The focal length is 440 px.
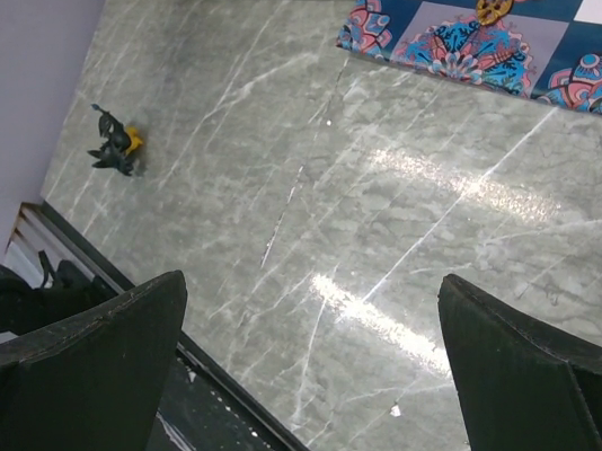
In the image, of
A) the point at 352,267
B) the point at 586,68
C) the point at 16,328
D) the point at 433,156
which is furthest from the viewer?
the point at 16,328

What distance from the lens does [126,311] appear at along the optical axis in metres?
0.110

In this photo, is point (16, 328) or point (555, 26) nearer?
point (555, 26)

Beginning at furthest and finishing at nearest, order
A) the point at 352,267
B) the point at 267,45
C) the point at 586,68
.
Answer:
the point at 267,45, the point at 352,267, the point at 586,68

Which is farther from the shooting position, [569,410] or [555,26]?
[555,26]

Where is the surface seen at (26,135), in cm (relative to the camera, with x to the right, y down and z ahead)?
(-43.6, -14.2, 72.2)

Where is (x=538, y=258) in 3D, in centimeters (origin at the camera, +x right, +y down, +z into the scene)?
(15.2, 2.1, 27.5)

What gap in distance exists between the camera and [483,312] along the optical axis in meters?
0.104

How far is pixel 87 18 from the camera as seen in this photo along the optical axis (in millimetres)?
715

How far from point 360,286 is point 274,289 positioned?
90 mm

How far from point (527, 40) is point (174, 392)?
17.75 inches

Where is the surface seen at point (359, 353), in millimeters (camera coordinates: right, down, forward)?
(46, 100, 344)

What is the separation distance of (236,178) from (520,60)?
0.918ft

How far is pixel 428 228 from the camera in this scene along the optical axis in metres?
0.324

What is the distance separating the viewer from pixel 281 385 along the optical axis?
386 mm

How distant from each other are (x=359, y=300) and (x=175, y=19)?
1.451ft

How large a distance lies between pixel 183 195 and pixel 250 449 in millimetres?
274

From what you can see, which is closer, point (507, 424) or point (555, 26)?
point (507, 424)

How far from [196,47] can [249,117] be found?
0.479 ft

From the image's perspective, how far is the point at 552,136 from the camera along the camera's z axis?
0.920ft

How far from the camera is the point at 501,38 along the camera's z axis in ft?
1.011

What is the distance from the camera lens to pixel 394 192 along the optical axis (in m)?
0.346

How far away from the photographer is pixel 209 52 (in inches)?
20.42
